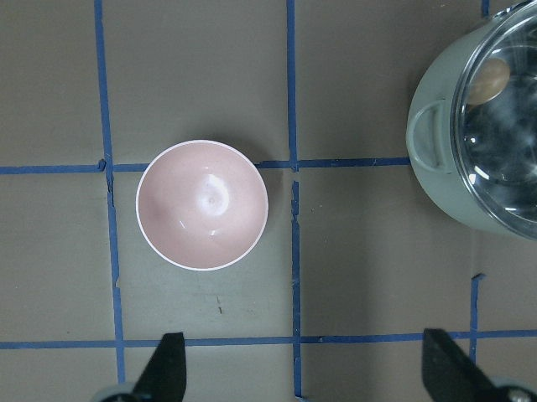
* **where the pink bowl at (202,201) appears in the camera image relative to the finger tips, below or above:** above
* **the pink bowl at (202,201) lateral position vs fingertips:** 4.0 inches left
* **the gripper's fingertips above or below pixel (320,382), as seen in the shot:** above
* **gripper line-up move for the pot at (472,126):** 8.8 inches right, 4.5 inches up
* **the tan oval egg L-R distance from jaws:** 8.9 inches right
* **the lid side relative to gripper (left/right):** right
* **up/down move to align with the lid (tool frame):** 5.5 inches up
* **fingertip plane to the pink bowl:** 13.4 inches
